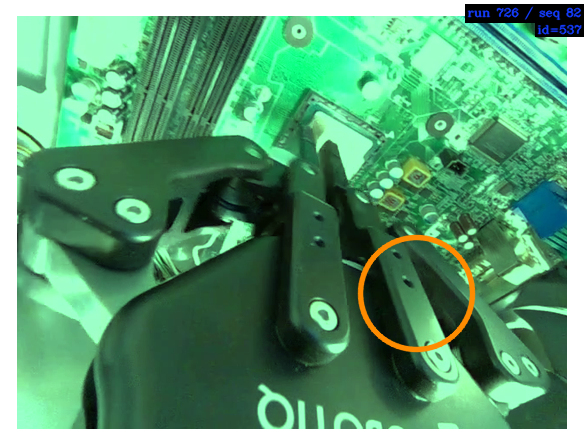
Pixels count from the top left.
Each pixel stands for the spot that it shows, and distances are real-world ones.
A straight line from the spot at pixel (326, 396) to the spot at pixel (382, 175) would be 13 cm long.
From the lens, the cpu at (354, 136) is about 16 cm away.
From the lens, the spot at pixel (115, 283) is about 7 cm away.
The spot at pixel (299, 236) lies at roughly 8 cm from the camera.
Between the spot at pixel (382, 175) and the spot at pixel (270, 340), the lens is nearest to the spot at pixel (270, 340).
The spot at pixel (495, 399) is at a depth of 9 cm.
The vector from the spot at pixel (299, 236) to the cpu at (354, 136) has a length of 9 cm.
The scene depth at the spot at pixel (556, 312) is 14 cm.
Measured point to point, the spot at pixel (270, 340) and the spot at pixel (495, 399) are 7 cm apart.
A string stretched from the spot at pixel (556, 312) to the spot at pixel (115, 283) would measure 17 cm.
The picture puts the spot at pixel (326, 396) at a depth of 6 cm.
